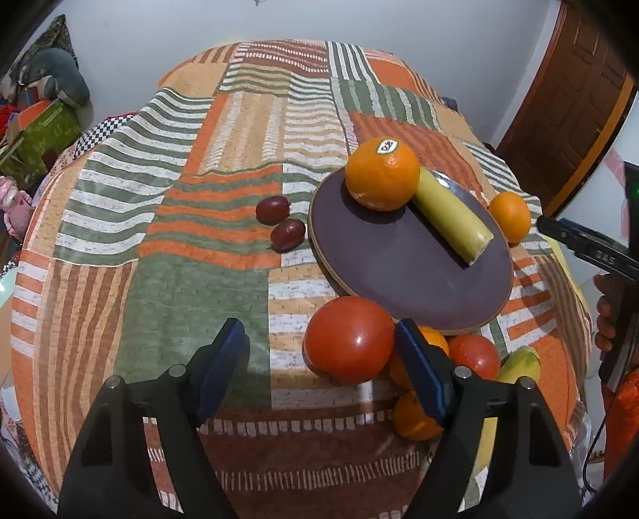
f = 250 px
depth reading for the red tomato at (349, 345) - 4.2 inches
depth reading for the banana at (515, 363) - 4.7 inches
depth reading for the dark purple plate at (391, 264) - 7.3 inches
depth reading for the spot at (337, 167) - 9.6 inches
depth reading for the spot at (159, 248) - 6.2 inches
